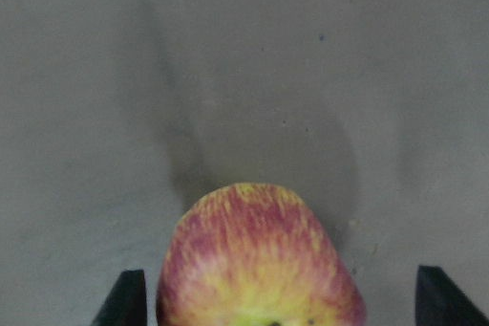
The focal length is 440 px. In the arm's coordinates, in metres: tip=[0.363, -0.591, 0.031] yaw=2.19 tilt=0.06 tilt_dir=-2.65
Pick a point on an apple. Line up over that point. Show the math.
Apple: at (255, 277)
Going straight down, the gripper lands at: (279, 282)
Offset right in the image ≈ -0.010 m
Offset up in the image ≈ 0.019 m
Image right, in the arm's axes = (cos(yaw), sin(yaw)) = (cos(2.19), sin(2.19)) = (-0.580, 0.814)
Image up, in the arm's axes = (-sin(yaw), cos(yaw)) = (-0.814, -0.580)
Move = offset right * image right + offset up * image up = -0.010 * (-0.580, 0.814) + 0.019 * (-0.814, -0.580) = (-0.010, -0.019) m
Target = tip + move = (0.363, -0.591) + (-0.010, -0.019) = (0.353, -0.610) m
Distance to move = sqrt((-0.010)^2 + (-0.019)^2) = 0.021 m
Lined up to begin with (within 0.02 m)? 0.021 >= 0.02, so no
